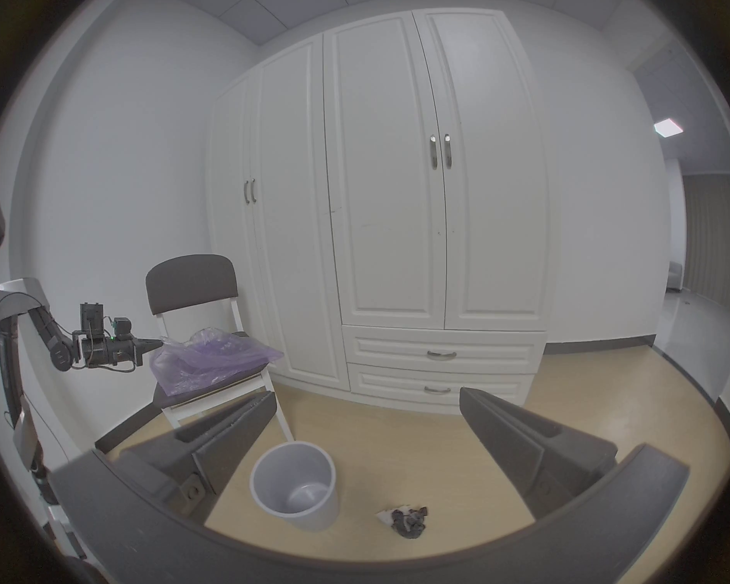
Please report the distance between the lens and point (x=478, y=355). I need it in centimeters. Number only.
66.3
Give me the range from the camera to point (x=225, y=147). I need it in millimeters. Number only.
763
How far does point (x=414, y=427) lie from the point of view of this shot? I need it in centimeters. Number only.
75.0
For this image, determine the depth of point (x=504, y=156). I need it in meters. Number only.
0.474
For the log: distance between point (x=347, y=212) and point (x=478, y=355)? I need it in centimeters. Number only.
70.6
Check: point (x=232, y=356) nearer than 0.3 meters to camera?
no
